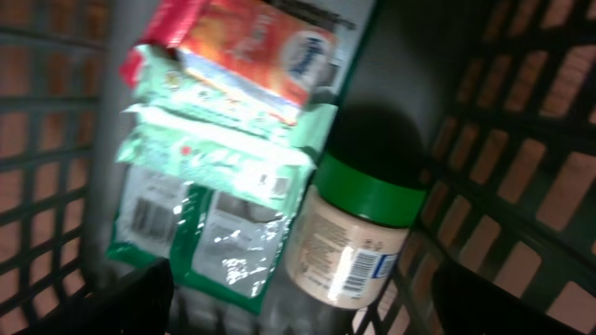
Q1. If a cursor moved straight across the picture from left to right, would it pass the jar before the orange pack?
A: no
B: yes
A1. A

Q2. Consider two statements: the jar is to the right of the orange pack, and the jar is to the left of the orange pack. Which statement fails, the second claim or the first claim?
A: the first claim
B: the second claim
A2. B

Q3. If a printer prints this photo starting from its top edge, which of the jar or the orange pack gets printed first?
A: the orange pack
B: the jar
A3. A

